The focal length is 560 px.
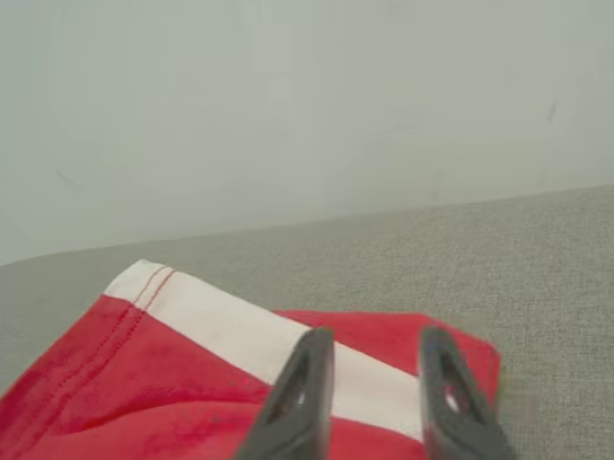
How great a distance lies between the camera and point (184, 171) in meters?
0.64

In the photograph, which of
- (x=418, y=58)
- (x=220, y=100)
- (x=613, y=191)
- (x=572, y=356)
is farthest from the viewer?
(x=220, y=100)

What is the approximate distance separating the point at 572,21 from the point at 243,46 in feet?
0.93

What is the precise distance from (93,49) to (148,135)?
9.5cm

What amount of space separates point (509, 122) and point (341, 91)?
0.15 metres

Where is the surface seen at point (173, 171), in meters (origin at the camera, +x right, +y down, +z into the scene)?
(-0.144, -0.062, 0.649)

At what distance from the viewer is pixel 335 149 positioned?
55.0cm

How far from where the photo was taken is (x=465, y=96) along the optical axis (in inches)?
18.58

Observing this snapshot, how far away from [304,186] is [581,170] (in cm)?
27.3

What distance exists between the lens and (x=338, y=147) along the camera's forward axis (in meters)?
0.55

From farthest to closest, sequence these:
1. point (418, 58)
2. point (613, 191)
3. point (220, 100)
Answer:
1. point (220, 100)
2. point (418, 58)
3. point (613, 191)

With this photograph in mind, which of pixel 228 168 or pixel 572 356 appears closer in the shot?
pixel 572 356

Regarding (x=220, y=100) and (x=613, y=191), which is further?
(x=220, y=100)

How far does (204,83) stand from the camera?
1.864 feet

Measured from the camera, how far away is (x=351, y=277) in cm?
27.3

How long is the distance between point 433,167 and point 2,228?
2.011ft

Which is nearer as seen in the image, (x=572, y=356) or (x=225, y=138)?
(x=572, y=356)

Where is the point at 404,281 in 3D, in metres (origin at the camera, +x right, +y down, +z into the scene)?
(0.047, 0.025, 0.262)

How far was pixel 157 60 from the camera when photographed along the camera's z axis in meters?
0.58

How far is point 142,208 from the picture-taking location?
0.70 m

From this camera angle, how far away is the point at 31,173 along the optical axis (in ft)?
2.42

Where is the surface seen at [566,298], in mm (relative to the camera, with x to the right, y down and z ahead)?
(113, 30, 229)

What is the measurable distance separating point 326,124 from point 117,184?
286 mm
